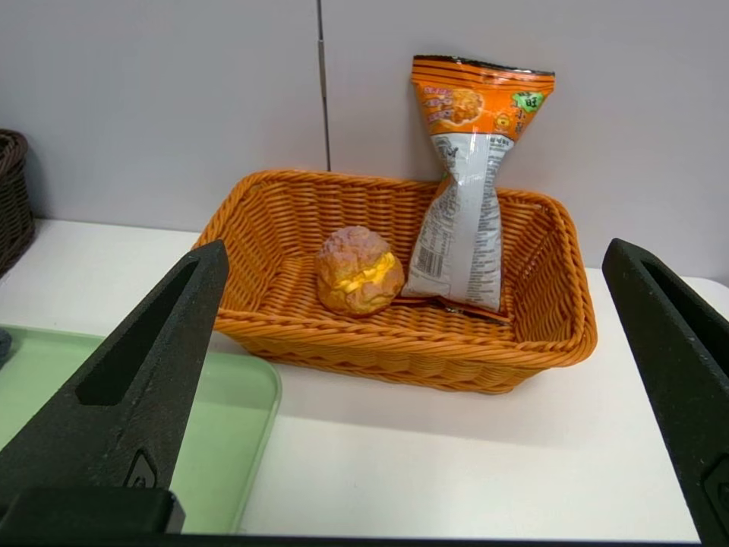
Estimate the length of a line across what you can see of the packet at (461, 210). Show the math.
Real span ≈ 18.7 cm
Endpoints: (447, 299), (485, 63)
Span in pixels = √((485 − 447)² + (299 − 63)²) = 239 px
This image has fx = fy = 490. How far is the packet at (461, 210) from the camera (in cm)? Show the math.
Depth = focal length × real span / span in pixels = 490 × 18.7 / 239 = 38.3 cm
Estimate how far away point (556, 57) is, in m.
0.370
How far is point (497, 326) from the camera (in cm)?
42.5
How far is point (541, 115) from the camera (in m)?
0.403
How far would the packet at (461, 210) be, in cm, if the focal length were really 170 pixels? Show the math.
Depth = focal length × real span / span in pixels = 170 × 18.7 / 239 = 13.3 cm
